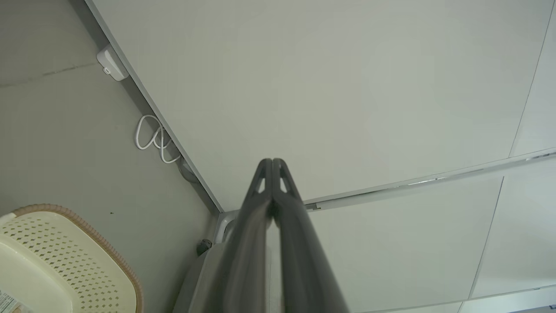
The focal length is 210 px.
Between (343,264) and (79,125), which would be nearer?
(79,125)

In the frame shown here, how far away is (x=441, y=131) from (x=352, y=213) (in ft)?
1.575

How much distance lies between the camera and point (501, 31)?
548mm

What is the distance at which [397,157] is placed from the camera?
0.789 meters

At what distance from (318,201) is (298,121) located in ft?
1.300

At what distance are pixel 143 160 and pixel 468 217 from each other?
1366mm

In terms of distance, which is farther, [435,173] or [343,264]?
[343,264]

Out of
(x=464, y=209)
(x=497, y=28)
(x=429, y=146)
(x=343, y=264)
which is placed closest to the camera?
(x=497, y=28)

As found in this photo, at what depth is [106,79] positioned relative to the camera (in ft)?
2.051

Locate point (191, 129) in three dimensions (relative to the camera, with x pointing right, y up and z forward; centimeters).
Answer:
(-30.6, 7.0, 74.7)

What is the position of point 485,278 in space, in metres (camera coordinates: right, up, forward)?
(1.216, -0.764, 1.175)

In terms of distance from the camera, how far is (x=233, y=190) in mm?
900

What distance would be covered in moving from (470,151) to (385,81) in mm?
453

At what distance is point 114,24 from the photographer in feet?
1.874

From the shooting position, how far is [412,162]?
31.46 inches

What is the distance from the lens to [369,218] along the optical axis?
968 mm

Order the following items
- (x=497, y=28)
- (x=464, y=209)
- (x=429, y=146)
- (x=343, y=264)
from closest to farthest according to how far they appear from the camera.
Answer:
(x=497, y=28)
(x=429, y=146)
(x=464, y=209)
(x=343, y=264)

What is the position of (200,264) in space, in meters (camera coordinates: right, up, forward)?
(-0.256, -0.382, 0.692)

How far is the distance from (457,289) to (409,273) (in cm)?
45.2

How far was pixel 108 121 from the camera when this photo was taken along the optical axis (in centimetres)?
60.4

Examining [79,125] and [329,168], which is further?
[329,168]

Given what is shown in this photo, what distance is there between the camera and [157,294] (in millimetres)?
614

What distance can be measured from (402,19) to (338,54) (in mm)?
183
